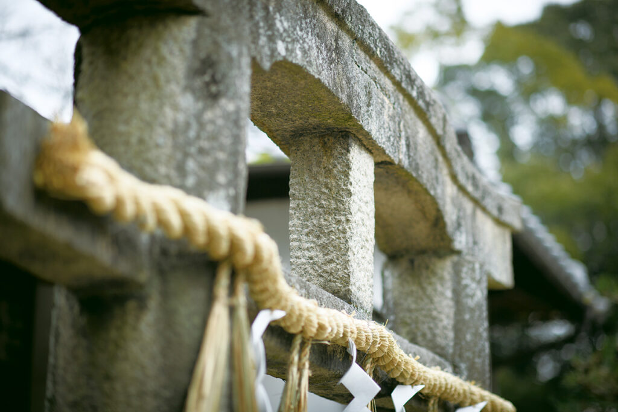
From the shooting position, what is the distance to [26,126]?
808 millimetres

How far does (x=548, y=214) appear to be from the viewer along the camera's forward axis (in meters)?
7.46

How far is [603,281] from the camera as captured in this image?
14.7ft

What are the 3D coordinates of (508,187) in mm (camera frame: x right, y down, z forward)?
(1733, -160, 5012)

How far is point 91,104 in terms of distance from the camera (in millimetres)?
1041

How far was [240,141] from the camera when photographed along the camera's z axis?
40.7 inches

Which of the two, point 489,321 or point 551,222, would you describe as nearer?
point 489,321

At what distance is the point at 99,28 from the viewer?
3.52 ft

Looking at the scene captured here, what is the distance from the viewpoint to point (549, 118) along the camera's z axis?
10031 millimetres

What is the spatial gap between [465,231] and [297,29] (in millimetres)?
1473

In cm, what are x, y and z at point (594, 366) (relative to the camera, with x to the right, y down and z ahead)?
(217, 123, 439)

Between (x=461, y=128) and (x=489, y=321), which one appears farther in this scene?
(x=489, y=321)

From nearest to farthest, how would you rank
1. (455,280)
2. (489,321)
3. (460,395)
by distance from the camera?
(460,395) < (455,280) < (489,321)

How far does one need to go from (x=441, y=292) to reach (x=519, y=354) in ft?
13.7

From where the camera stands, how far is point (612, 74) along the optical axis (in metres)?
9.68

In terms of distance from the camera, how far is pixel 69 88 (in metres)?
4.00

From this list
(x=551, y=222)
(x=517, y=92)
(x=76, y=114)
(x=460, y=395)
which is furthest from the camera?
(x=517, y=92)

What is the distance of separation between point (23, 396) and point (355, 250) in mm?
889

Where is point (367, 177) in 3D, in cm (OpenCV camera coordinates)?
(17, -9, 171)

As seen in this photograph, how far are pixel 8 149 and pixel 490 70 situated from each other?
442 inches

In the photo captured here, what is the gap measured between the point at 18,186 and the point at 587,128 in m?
10.6

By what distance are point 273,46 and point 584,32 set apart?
10.6 meters

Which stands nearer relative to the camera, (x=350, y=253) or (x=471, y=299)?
(x=350, y=253)
